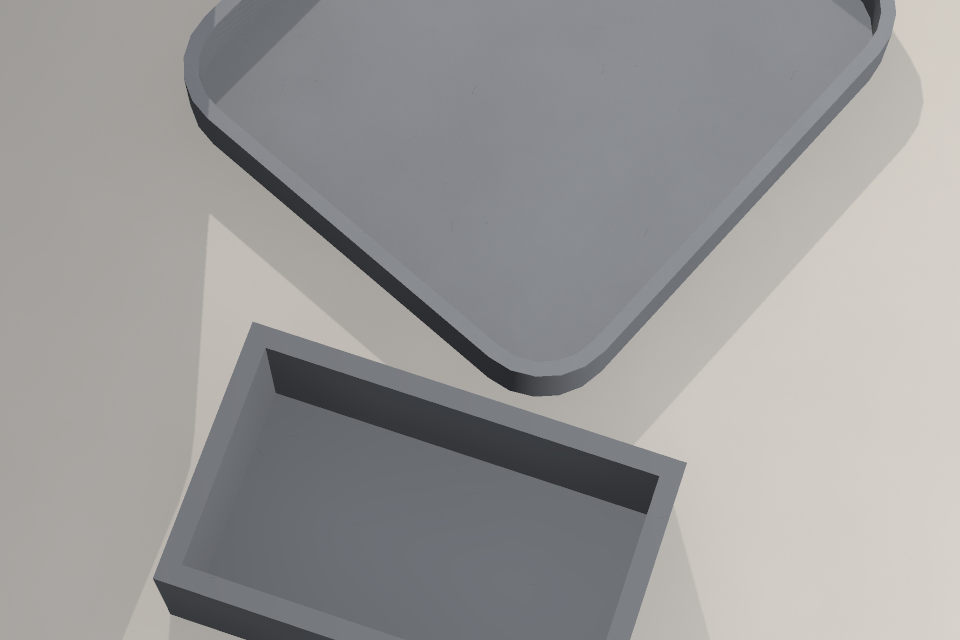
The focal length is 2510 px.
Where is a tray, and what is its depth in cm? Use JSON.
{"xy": [406, 511], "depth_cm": 80.3}
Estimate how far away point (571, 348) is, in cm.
82.2
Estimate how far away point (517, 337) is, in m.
0.823
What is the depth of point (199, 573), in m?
0.749
